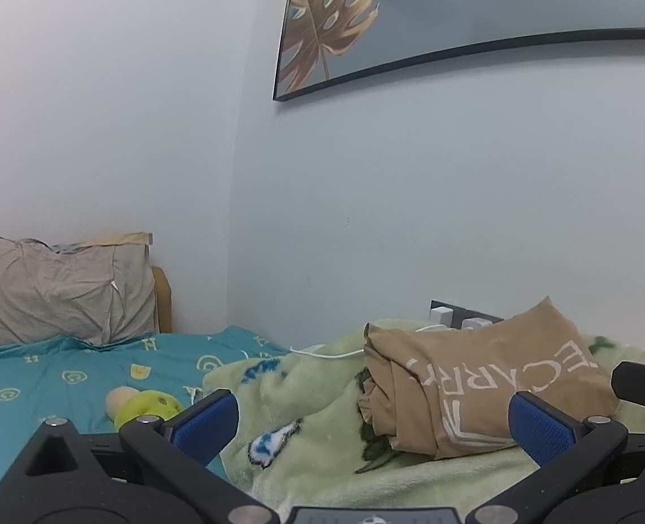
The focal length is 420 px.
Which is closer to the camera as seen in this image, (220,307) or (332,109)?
(332,109)

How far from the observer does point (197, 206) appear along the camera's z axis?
4.794 feet

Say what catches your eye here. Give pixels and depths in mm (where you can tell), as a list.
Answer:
- grey pillow (49, 296): 992 mm
- pale green fleece blanket (314, 465): 394 mm
- teal patterned sheet (32, 397): 722 mm
- yellow-green soft toy (145, 405)

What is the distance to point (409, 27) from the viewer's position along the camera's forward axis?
823 millimetres

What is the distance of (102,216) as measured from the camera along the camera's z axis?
1257 millimetres

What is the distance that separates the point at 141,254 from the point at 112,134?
425mm

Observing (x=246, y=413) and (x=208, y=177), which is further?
(x=208, y=177)

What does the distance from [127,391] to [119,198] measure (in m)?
0.79

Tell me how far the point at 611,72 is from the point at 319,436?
696 mm

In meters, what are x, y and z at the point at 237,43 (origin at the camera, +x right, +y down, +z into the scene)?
(-0.349, -0.841, 1.439)

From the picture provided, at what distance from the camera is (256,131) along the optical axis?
137.4 cm

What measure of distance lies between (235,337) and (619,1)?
1293 millimetres

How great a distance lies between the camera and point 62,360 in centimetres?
93.6

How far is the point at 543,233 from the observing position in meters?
0.64

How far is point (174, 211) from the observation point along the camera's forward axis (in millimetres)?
1412

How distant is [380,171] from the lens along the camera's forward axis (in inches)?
36.81

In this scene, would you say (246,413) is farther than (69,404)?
No

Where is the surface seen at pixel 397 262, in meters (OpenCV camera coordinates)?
(0.163, 0.001, 0.900)
